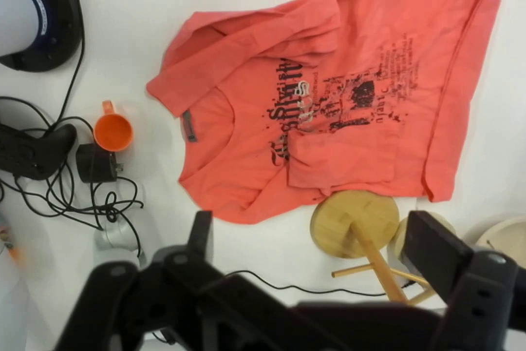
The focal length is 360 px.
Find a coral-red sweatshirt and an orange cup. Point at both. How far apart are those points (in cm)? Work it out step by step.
Coral-red sweatshirt: at (261, 150), depth ≈ 60.2 cm
Orange cup: at (113, 131), depth ≈ 55.5 cm
Offset across the image ≈ 23.5 cm
Depth offset = 60.2 - 55.5 = 4.7 cm
Straight-line distance = √(offset across the image² + depth offset²) = √(23.5² + 4.7²) = 24.0 cm
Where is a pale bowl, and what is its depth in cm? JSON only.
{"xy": [516, 241], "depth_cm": 68.9}
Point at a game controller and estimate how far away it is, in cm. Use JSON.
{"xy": [17, 143], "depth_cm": 53.8}
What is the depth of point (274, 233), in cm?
68.7
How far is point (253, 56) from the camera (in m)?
0.53
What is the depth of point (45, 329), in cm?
76.9
